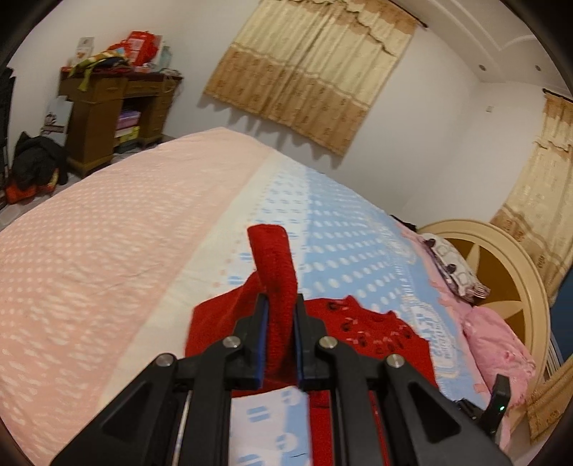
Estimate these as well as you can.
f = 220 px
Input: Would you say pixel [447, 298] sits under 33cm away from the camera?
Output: no
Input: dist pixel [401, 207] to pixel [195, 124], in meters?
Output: 2.435m
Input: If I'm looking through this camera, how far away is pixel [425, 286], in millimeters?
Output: 806mm
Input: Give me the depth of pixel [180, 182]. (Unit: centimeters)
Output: 51.4cm
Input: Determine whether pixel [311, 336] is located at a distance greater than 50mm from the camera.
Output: yes
